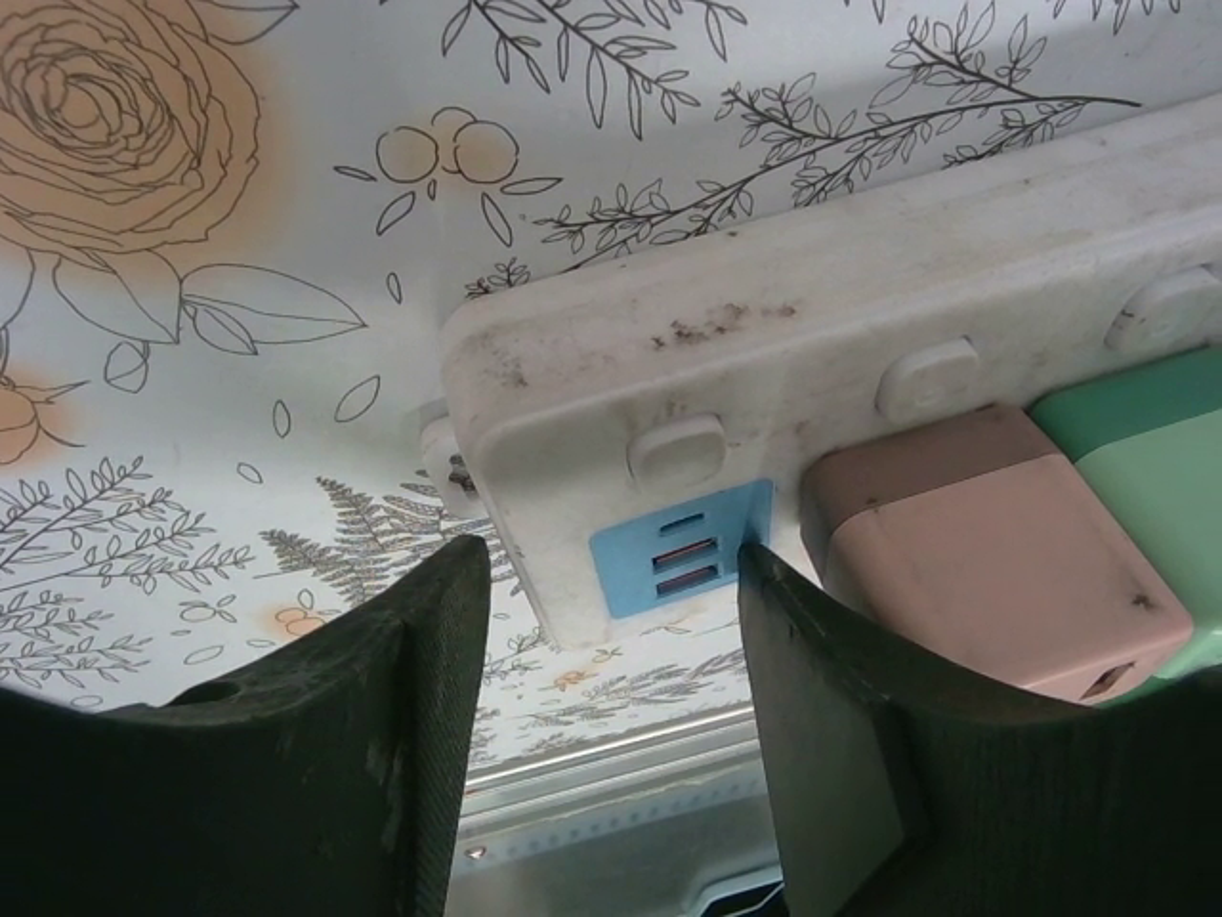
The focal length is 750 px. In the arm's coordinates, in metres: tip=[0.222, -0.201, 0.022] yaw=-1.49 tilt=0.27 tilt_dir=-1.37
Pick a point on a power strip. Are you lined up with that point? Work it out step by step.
Power strip: pixel (638, 386)
Where the gripper would land: (610, 554)
Gap right in the image ≈ 0.002 m
Gap up in the image ≈ 0.052 m
Image right, in the arm's axes = (cos(yaw), sin(yaw)) = (cos(-1.49), sin(-1.49)) = (0.081, -0.997)
Image up, in the arm's axes = (-sin(yaw), cos(yaw)) = (0.997, 0.081)
Move = gap right × image right + gap up × image up = 0.002 × (0.081, -0.997) + 0.052 × (0.997, 0.081) = (0.052, 0.002) m
Target = tip + move = (0.222, -0.201) + (0.052, 0.002) = (0.274, -0.199) m
Distance to move = √(0.052² + 0.002²) = 0.052 m
Lined up (within 0.02 m)? 0.052 ≥ 0.02, so no
